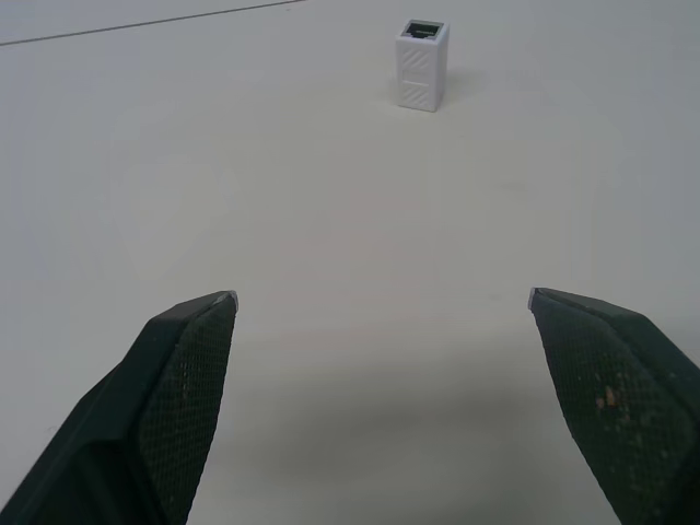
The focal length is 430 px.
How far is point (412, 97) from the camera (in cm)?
21.0
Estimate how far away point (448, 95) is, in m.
0.218
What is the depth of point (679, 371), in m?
0.062
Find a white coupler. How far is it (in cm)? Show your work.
Pixel: (421, 66)
Edges: (396, 64), (445, 67)
Size in the image = √((445 - 396)² + (67 - 64)²) = 49 px
Actual size ≈ 2.3 cm
Depth = focal length × actual size / size in the image = 430 × 2.3 / 49 = 20.2 cm
